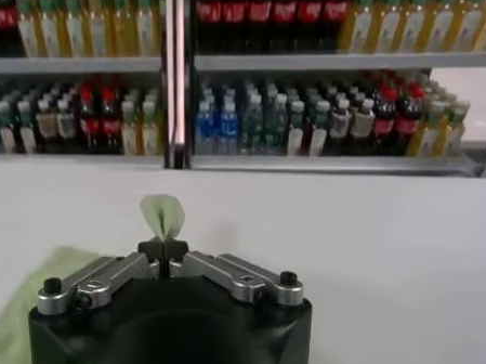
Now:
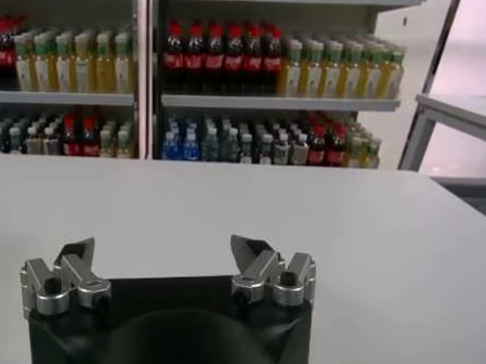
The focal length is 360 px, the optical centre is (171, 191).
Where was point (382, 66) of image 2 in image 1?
[483, 6]
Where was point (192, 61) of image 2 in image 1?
[232, 11]
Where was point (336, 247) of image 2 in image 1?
out of view
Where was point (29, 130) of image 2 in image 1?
[40, 104]
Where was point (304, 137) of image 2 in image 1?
[370, 103]
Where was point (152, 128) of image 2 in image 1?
[183, 97]
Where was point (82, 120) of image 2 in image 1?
[101, 90]
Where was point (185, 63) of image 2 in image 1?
[224, 14]
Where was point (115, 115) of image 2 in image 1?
[139, 81]
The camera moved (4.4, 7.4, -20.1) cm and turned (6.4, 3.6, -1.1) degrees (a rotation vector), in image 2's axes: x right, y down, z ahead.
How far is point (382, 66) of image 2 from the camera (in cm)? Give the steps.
Match in image 1: (483, 6)
Lens distortion: small
Without the rotation = (483, 6) rotated by (-6.4, -3.6, 1.1) degrees = (435, 67)
Shift in x = 435 - 382 = 53 px
Pixels from centre = 435 - 171 = 264 px
Depth = (focal length × move right - pixels from centre × move ahead) / shift = (360 × 4.4 - 264 × (-20.1)) / 53 = (1584 - (-5306.4)) / 53 = 6890.4 / 53 = 130.0 cm
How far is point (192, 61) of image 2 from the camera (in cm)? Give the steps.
Match in image 1: (232, 11)
Lens distortion: small
Without the rotation = (232, 11) rotated by (-6.4, -3.6, 1.1) degrees = (210, 61)
Shift in x = 210 - 192 = 18 px
Pixels from centre = 210 - 171 = 39 px
Depth = (focal length × move right - pixels from centre × move ahead) / shift = (360 × 4.4 - 39 × (-20.1)) / 18 = (1584 - (-783.9)) / 18 = 2367.9 / 18 = 131.6 cm
